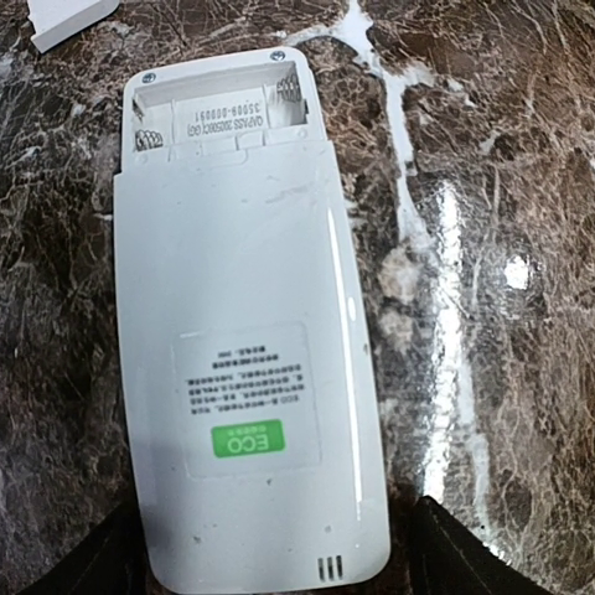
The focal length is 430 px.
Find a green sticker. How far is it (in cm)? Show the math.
Position in the image: (259, 436)
Edge pixels: (214, 443), (283, 434)
Size in the image = sqrt((283 - 214)^2 + (443 - 434)^2) = 70 px
Real size ≈ 1.4 cm
Distance = focal length * real size / size in the image = 430 * 1.4 / 70 = 8.6 cm
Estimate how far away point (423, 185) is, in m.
0.109
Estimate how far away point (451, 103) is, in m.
0.112
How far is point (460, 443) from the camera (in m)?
0.097
